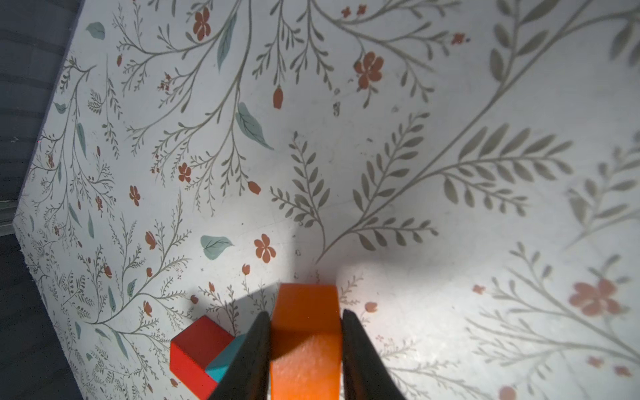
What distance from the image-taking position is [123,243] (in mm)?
223

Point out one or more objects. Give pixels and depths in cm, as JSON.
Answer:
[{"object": "orange block", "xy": [304, 349], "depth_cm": 8.0}]

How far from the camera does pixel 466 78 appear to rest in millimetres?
83

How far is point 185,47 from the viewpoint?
143mm

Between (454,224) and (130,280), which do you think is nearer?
(454,224)

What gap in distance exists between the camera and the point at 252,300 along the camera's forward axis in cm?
15.4

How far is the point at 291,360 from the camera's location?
0.081 meters

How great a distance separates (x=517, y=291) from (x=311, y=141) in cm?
10.4

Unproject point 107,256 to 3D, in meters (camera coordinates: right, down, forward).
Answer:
(-0.220, 0.062, 0.244)

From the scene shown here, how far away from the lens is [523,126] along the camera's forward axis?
7.9cm

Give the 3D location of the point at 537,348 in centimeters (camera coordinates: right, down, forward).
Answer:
(8.9, 5.6, 8.8)

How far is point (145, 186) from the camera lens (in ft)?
0.618

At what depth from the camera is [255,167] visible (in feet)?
0.441

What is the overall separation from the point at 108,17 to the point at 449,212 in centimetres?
26.4

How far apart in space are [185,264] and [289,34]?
0.561 ft

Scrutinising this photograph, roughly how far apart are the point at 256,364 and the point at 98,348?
38.8cm

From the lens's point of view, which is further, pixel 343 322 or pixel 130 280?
pixel 130 280

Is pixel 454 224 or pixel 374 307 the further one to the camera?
pixel 374 307
